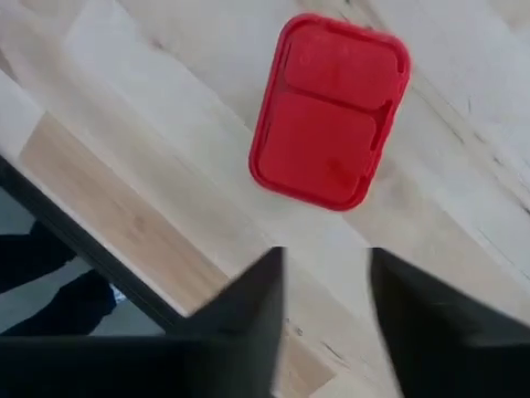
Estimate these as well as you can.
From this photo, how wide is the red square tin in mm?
48 millimeters

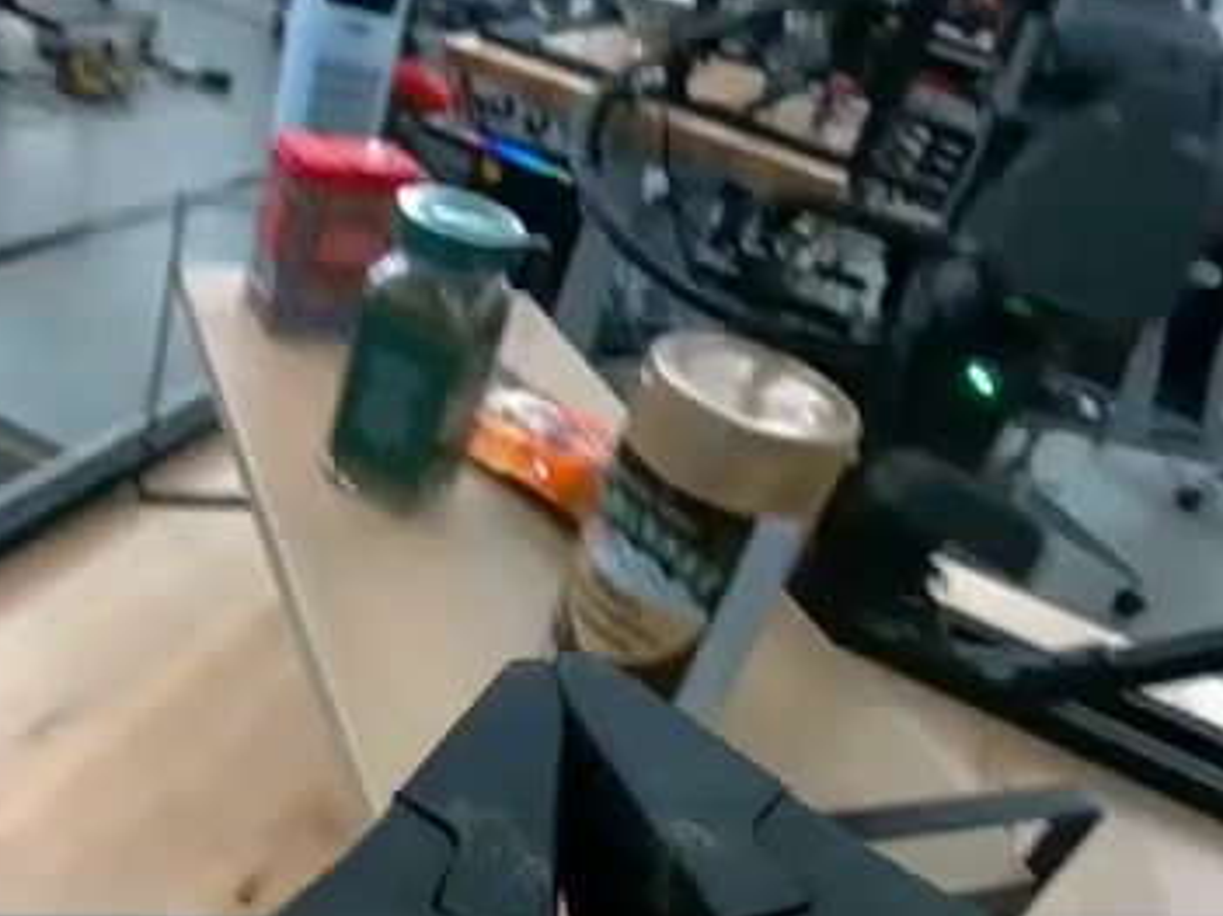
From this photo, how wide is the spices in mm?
50 millimeters

